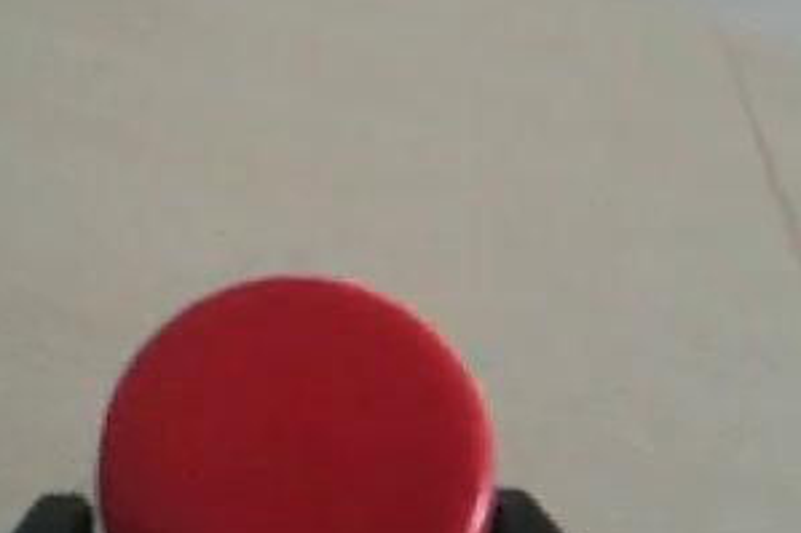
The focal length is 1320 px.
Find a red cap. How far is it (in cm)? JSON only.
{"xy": [298, 437], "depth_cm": 10.3}
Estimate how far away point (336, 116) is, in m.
0.50
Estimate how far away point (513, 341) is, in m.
0.46
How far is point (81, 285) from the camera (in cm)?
40.2
